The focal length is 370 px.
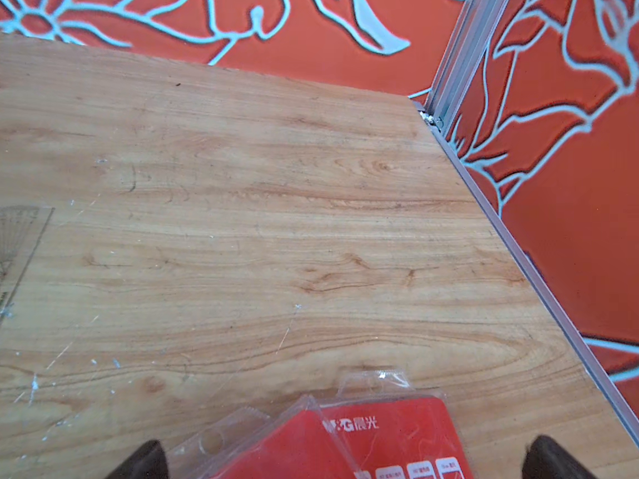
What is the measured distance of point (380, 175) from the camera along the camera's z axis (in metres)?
0.345

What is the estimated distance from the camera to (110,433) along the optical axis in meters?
0.165

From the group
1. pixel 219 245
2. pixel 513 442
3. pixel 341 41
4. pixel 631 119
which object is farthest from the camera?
pixel 341 41

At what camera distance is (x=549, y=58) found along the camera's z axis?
1.148 feet

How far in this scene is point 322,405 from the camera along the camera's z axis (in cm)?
17.3

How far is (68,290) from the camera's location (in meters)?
0.207

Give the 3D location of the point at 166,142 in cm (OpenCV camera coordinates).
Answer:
(-12.1, -7.2, 31.0)

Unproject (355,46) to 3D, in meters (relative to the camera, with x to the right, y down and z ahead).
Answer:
(0.049, -0.235, 0.491)

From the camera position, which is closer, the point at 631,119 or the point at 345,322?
the point at 345,322

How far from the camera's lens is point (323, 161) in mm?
341

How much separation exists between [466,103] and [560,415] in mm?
367

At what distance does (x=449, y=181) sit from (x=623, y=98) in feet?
0.490

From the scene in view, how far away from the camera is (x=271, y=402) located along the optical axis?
0.186 metres

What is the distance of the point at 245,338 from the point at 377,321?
8.1cm

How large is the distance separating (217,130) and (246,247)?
5.31 inches

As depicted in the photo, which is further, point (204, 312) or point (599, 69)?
point (599, 69)

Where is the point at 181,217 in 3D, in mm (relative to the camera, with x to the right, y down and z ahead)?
(-91, -14, 259)

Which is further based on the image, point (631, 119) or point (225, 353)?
point (631, 119)

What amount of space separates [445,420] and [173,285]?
16.4 centimetres

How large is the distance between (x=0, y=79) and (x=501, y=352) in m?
0.425

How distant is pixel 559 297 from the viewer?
32.9 centimetres

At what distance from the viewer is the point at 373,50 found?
1.636 feet

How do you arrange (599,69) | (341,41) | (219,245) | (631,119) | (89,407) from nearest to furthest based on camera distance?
(89,407) → (219,245) → (631,119) → (599,69) → (341,41)
